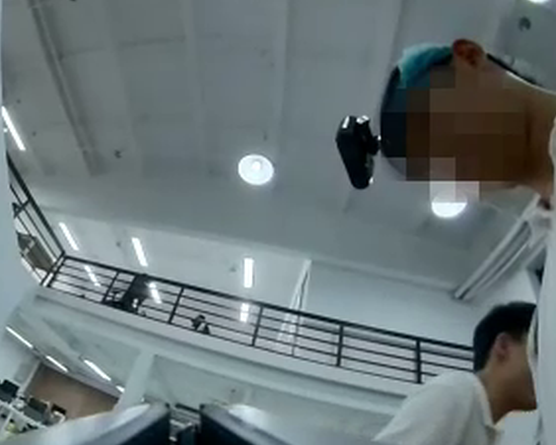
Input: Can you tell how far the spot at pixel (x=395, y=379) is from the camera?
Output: 3.84 m
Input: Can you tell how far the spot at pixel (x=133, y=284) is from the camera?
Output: 4.56 m
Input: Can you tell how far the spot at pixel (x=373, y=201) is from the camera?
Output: 5.54 m
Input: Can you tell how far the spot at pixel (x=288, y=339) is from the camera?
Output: 4.38 m
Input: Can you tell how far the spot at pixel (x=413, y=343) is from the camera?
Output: 4.48 m
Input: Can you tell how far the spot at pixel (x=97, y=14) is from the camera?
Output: 3.76 m
